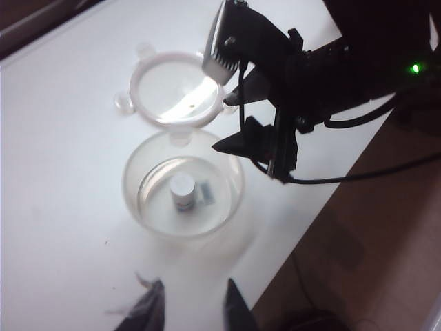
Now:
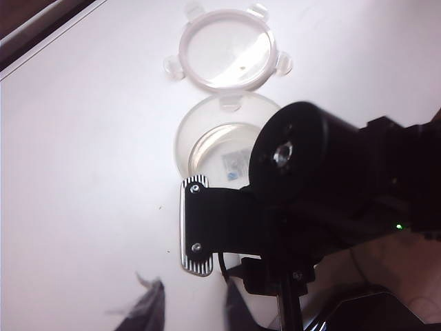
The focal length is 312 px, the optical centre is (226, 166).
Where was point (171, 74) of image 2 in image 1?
[121, 109]
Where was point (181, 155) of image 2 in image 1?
[130, 189]
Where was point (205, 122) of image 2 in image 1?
[155, 156]
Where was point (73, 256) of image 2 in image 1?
[11, 297]
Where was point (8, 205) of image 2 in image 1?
out of view
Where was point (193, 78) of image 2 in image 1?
[143, 113]
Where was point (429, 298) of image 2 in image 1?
[372, 320]
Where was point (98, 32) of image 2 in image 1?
[47, 66]
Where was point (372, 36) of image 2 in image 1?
hidden
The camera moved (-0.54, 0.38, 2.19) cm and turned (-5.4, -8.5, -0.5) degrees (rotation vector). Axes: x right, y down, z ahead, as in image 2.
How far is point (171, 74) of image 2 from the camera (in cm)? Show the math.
In image 1: (121, 109)
Lens distortion: small
Without the rotation = (121, 109) rotated by (5.4, 8.5, 0.5) degrees = (169, 80)
Disparity in y = 80 - 74 = 6 px, too small to triangulate
Estimated depth ≈ 50.6 cm
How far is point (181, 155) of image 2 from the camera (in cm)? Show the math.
In image 1: (130, 189)
Lens distortion: small
Without the rotation = (130, 189) rotated by (5.4, 8.5, 0.5) degrees = (179, 159)
Disparity in y = 159 - 155 = 4 px, too small to triangulate
Estimated depth ≈ 45.9 cm
